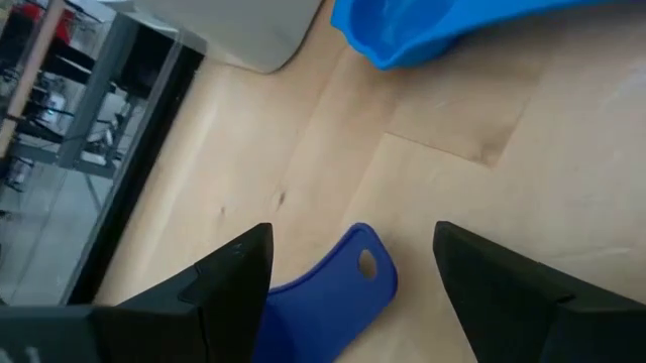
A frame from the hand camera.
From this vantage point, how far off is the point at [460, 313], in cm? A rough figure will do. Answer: 9 cm.
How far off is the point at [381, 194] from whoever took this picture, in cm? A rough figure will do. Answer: 12 cm, roughly.
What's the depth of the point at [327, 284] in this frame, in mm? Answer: The camera is 123 mm from the point at [327, 284].
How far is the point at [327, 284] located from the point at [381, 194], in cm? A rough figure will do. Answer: Close to 4 cm.
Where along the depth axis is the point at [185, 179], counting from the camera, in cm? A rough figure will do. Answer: The point at [185, 179] sits about 22 cm away.
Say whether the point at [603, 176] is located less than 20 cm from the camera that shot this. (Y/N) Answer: Y
